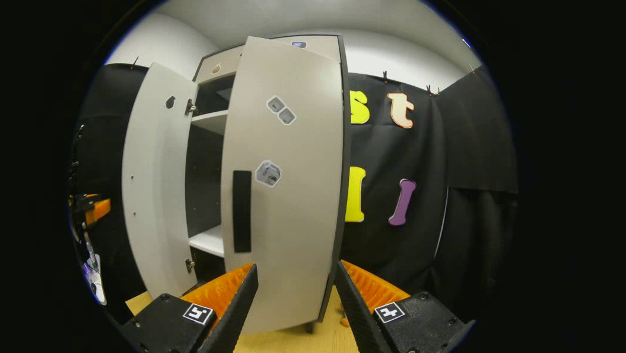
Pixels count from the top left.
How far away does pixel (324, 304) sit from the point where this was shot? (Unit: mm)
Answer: 384 millimetres
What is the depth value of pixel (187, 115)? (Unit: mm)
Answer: 461 millimetres
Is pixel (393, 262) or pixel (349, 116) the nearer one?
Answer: pixel (349, 116)
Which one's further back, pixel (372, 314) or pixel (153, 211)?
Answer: pixel (153, 211)
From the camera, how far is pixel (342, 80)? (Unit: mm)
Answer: 393 millimetres
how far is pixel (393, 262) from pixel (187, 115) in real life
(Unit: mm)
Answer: 1338 millimetres
